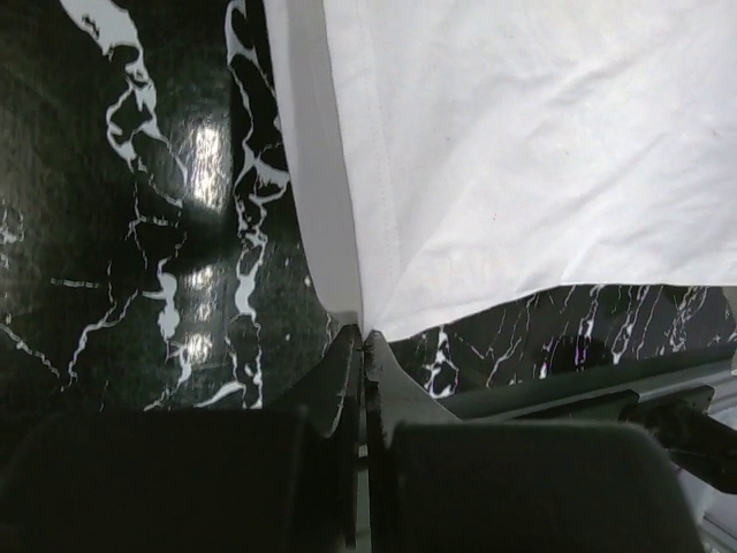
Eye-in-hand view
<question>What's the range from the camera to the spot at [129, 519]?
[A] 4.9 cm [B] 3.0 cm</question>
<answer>B</answer>
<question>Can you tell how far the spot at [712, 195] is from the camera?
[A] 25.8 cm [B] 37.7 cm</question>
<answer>B</answer>
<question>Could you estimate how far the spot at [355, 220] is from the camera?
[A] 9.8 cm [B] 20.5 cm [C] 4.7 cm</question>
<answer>B</answer>
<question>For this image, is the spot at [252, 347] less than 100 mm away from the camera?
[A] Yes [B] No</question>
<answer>B</answer>
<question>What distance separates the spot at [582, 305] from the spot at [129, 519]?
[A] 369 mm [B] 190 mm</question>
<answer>A</answer>
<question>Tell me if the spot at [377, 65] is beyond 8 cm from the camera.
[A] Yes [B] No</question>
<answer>A</answer>
